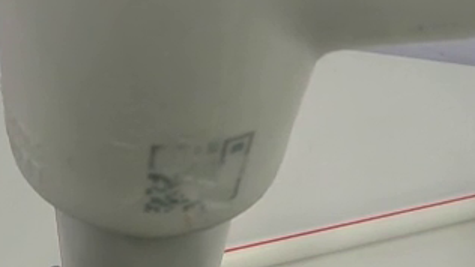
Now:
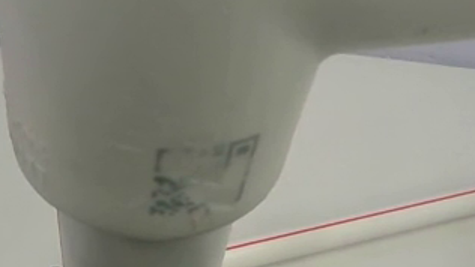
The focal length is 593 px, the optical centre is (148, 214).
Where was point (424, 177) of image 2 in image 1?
[434, 178]
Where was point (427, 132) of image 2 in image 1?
[438, 132]
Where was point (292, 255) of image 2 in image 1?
[298, 256]
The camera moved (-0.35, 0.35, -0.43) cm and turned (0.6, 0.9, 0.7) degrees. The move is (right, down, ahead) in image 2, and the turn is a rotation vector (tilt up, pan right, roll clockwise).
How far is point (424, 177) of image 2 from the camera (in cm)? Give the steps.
Match in image 1: (434, 178)
Lens distortion: small
Corrected for the turn = (434, 178) rotated by (-0.6, -0.9, -0.7) degrees = (422, 181)
Disparity in y = 181 − 177 = 4 px, too small to triangulate
Depth ≈ 55.6 cm
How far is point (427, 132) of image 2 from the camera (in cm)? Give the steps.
Match in image 1: (438, 132)
Lens distortion: small
Corrected for the turn = (438, 132) rotated by (-0.6, -0.9, -0.7) degrees = (425, 135)
Disparity in y = 135 − 132 = 3 px, too small to triangulate
Depth ≈ 59.7 cm
